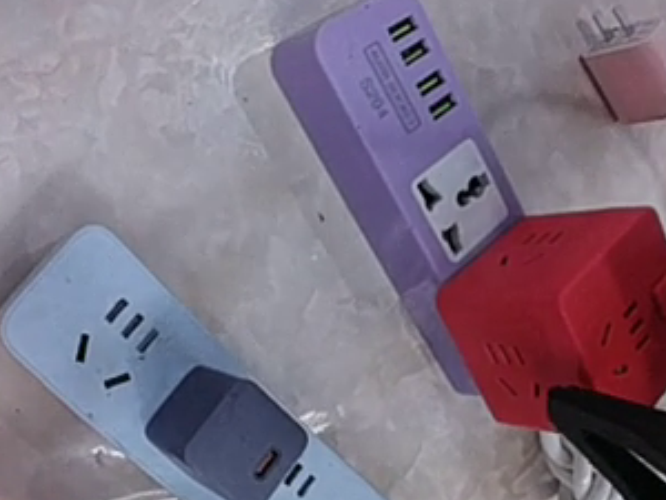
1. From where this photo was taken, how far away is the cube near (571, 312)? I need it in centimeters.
22.1 cm
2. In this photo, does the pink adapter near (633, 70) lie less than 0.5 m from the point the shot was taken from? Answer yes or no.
yes
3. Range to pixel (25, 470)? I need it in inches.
8.8 in
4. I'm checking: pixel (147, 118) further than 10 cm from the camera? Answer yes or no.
yes
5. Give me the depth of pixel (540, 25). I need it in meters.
0.343 m
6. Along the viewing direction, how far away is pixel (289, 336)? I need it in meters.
0.274 m
